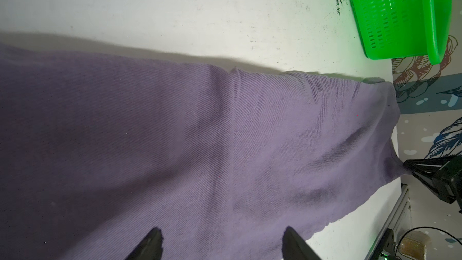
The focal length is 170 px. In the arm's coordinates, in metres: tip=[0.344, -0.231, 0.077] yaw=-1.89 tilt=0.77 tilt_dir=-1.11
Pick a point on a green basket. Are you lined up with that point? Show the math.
Green basket: pixel (402, 15)
Going straight down, the gripper lands at: (187, 208)
Offset right in the picture: about 0.349 m
Offset up in the picture: about 0.241 m
Picture right, in the arm's axes = (cos(yaw), sin(yaw)) = (cos(-1.89), sin(-1.89)) = (-0.314, -0.949)
Picture up, in the arm's axes = (-sin(yaw), cos(yaw)) = (0.949, -0.314)
Move = offset right * picture right + offset up * picture up = 0.349 * (-0.314, -0.949) + 0.241 * (0.949, -0.314) = (0.119, -0.407) m
Target = tip + move = (0.344, -0.231) + (0.119, -0.407) = (0.463, -0.638) m
Distance to move = sqrt(0.119^2 + (-0.407)^2) = 0.424 m
Lined up (within 0.02 m)? 0.424 >= 0.02, so no
